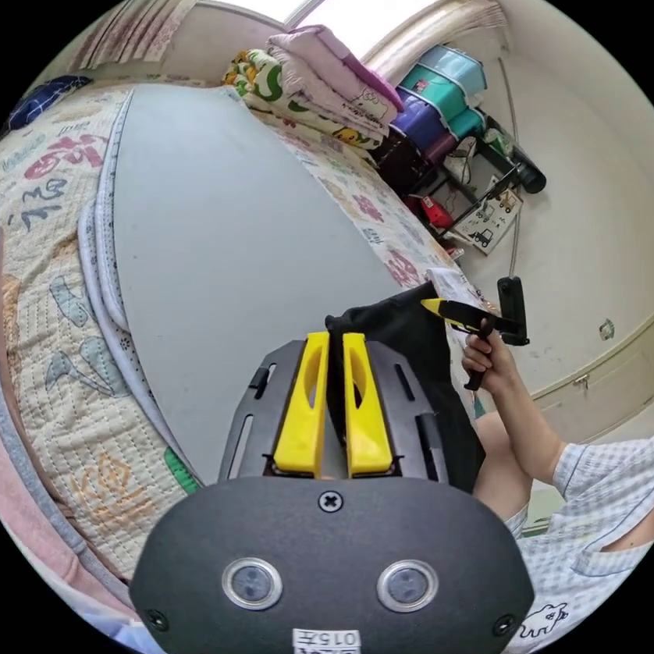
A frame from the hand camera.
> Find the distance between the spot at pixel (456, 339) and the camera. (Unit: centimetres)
The spot at pixel (456, 339) sits about 62.9 centimetres away.
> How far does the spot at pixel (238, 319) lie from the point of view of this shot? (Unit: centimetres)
I'd estimate 23.2 centimetres.
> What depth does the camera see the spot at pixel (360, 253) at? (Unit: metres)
It's roughly 0.481 metres from the lens.
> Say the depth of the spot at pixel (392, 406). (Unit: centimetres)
Maybe 7.7 centimetres.
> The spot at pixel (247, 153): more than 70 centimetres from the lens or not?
nope
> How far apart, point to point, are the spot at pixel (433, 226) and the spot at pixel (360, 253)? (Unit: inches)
Looks like 74.8 inches.
